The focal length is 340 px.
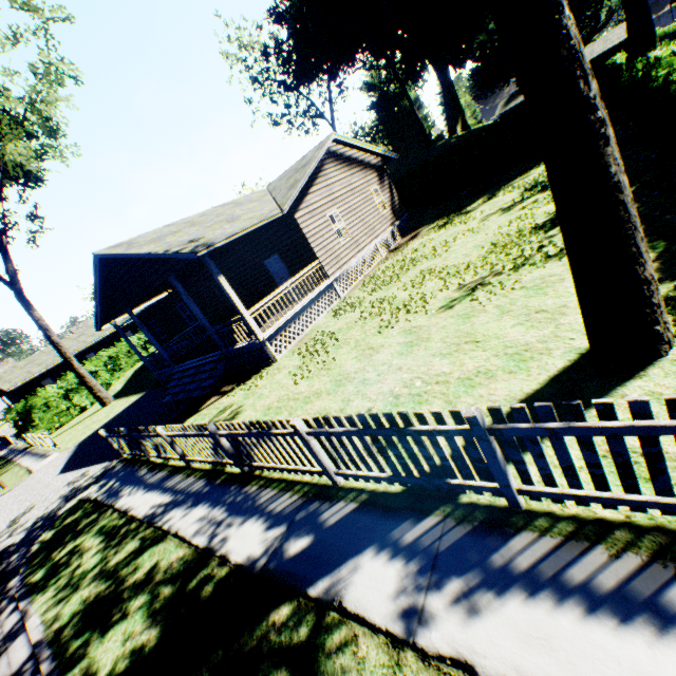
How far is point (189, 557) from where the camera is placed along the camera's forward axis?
5289 millimetres

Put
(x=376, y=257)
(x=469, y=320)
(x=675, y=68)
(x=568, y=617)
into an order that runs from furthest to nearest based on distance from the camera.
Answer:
(x=376, y=257), (x=675, y=68), (x=469, y=320), (x=568, y=617)

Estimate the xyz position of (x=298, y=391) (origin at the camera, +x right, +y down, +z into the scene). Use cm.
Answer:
(-105, 142, 899)

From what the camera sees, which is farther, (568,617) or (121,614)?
(121,614)

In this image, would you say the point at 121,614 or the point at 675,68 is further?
the point at 675,68

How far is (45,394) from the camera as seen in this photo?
2711 centimetres

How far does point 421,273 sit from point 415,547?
33.6ft

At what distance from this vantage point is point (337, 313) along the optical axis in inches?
539

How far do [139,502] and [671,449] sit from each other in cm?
953

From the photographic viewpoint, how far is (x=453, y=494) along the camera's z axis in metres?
3.97

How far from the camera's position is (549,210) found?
1116 cm

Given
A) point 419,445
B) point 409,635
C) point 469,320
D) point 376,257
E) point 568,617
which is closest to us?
point 568,617

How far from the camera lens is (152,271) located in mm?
12930

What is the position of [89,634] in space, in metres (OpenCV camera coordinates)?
(-3.65, 4.35, 4.96)

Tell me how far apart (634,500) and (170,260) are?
13054 mm

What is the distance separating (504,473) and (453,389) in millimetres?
2505

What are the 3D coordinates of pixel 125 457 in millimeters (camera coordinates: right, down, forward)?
(-7266, 4093, 11539)

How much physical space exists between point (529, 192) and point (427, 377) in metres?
12.5

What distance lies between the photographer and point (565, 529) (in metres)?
2.98

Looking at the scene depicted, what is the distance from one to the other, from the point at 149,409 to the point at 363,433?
1590 cm

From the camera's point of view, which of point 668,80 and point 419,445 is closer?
point 419,445

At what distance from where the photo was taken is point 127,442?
10562 mm

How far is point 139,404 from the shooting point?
19047 millimetres
